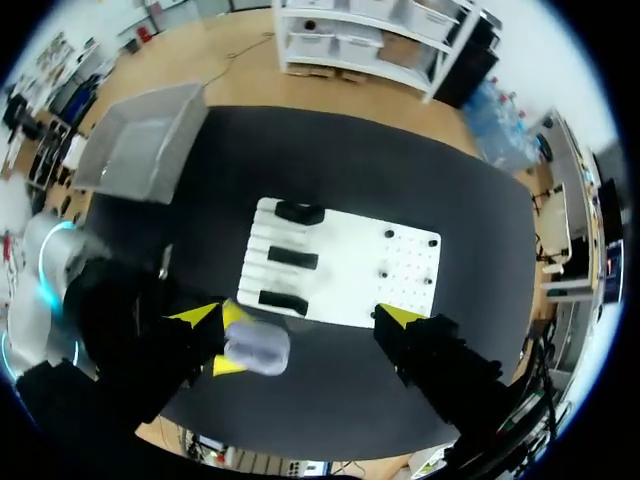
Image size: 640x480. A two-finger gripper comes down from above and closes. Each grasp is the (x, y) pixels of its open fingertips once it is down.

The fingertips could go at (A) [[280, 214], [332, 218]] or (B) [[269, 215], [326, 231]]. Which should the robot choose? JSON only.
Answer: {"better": "B", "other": "slips"}

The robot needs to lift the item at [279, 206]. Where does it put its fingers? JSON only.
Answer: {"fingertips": [[295, 231], [303, 199]]}

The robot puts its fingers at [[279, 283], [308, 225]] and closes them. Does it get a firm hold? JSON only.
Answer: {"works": false, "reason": "blocked"}

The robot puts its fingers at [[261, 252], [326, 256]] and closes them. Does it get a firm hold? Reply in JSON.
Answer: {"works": true}

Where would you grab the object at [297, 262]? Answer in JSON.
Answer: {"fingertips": [[289, 273], [296, 243]]}

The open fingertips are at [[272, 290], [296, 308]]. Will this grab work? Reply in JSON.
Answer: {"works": false, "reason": "too_narrow"}

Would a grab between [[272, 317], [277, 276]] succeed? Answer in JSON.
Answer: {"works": true}

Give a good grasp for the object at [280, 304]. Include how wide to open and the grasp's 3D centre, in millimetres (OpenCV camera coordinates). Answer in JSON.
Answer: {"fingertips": [[281, 313], [287, 285]], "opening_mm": 41, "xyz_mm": [-30, 90, 274]}

